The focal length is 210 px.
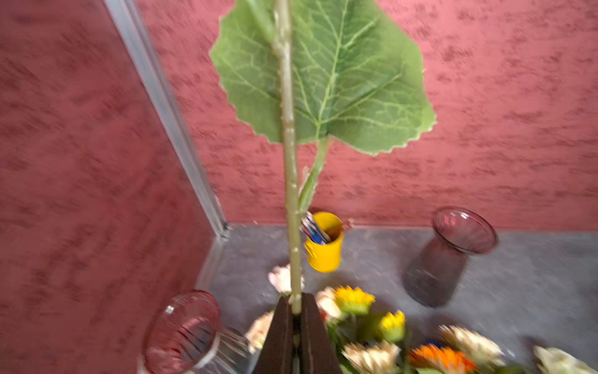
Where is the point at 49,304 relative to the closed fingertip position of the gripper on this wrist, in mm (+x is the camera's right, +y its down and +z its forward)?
(-317, 92, 173)

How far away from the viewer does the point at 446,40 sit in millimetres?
353

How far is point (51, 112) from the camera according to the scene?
271mm

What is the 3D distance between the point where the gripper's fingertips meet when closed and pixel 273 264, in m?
0.510

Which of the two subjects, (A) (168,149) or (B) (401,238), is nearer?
(A) (168,149)

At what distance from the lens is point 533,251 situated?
0.555 meters

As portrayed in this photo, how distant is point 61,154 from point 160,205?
19.6 cm

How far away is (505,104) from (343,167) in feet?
1.098

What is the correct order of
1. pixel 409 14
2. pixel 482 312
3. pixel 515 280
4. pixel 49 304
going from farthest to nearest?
pixel 515 280 → pixel 482 312 → pixel 409 14 → pixel 49 304

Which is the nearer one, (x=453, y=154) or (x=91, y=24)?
(x=91, y=24)

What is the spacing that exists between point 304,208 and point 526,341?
63.4 centimetres

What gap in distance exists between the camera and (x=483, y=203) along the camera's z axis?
583 mm

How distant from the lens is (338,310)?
450 mm

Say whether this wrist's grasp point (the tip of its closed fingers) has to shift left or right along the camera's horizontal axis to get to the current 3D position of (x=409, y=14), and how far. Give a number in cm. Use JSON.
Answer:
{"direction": "right", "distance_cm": 18.1}

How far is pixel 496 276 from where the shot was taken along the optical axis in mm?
516

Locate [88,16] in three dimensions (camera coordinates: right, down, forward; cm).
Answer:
(-31.4, -23.9, 31.6)

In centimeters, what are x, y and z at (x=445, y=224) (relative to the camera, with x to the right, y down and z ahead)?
(28.2, 7.0, 39.7)

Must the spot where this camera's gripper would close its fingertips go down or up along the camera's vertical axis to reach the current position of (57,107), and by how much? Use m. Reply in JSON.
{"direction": "up", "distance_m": 0.147}

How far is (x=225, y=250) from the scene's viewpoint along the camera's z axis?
2.040 feet

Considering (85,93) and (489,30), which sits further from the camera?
(489,30)

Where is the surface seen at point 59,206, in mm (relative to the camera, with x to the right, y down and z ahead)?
(-316, 26, 279)

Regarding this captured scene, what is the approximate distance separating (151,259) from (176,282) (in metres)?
0.110

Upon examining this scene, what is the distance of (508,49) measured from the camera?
1.163ft

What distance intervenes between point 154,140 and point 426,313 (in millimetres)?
692

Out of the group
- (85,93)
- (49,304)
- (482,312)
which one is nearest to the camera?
(49,304)

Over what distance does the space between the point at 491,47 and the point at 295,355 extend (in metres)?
0.514

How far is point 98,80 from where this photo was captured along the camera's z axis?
0.331 meters
